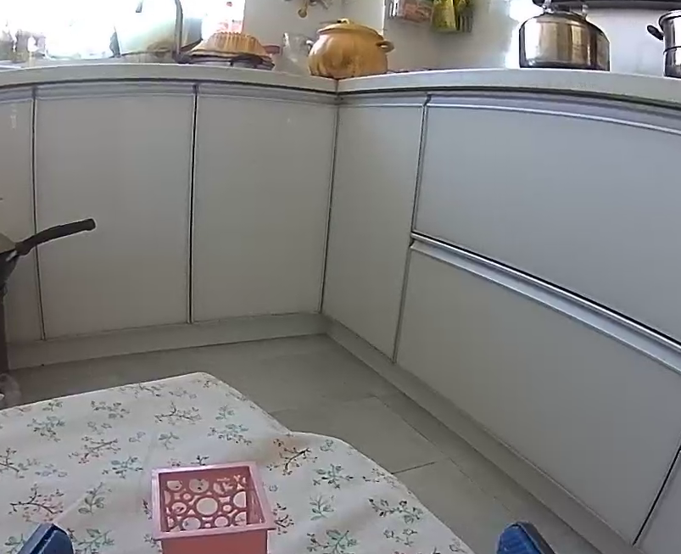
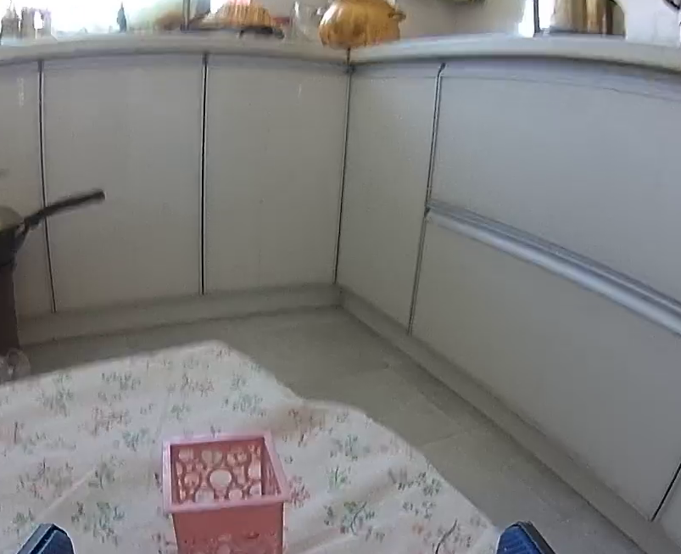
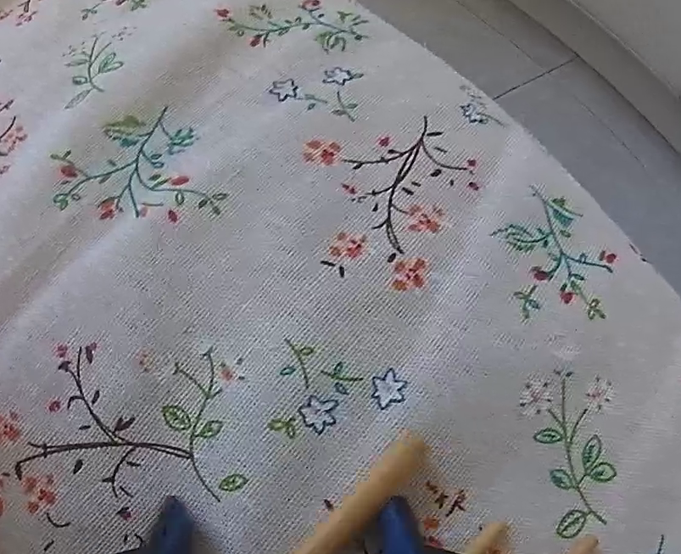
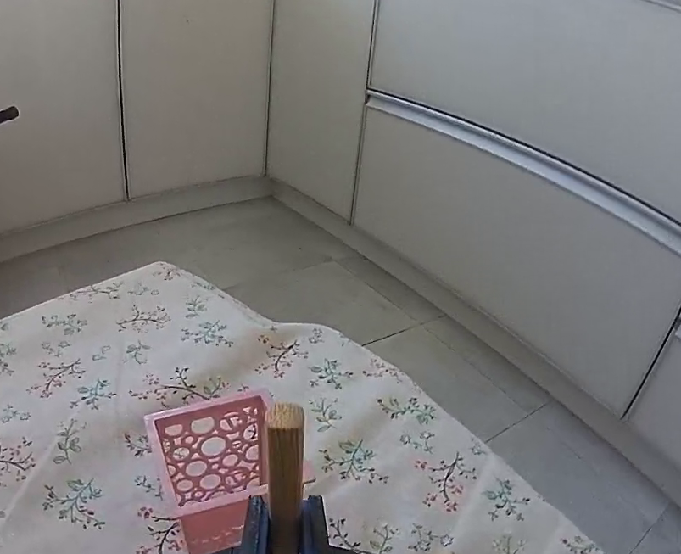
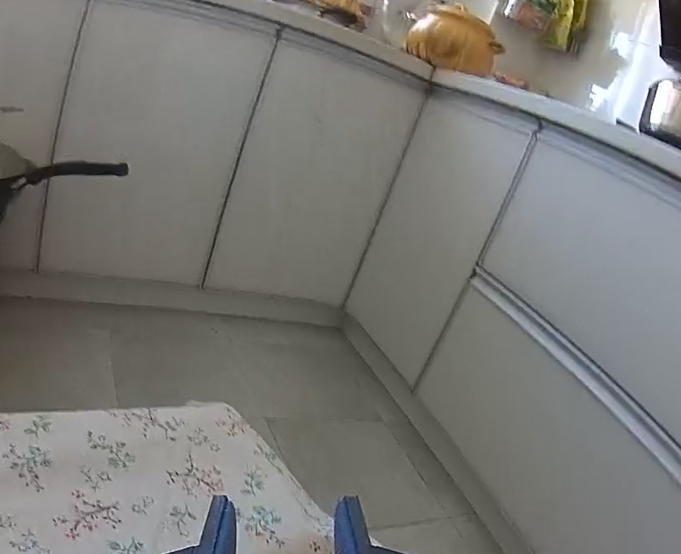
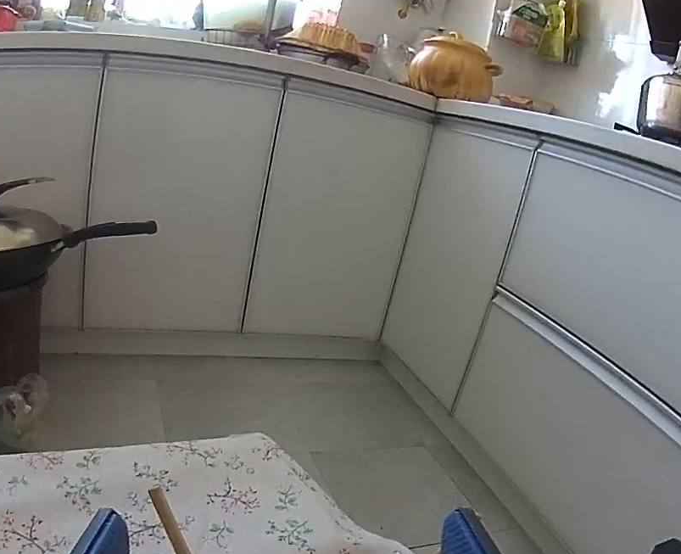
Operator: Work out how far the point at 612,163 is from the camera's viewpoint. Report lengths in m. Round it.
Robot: About 0.8 m from the camera.
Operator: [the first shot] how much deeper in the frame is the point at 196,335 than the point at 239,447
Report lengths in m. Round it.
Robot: Something like 0.9 m.
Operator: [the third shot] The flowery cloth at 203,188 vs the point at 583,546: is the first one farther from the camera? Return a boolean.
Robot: True
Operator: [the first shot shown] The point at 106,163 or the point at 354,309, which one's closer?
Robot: Closer: the point at 106,163
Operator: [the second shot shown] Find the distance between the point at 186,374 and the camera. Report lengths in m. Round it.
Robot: Estimated at 0.6 m.
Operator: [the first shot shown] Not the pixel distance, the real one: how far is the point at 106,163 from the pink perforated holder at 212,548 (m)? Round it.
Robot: Approximately 1.1 m.
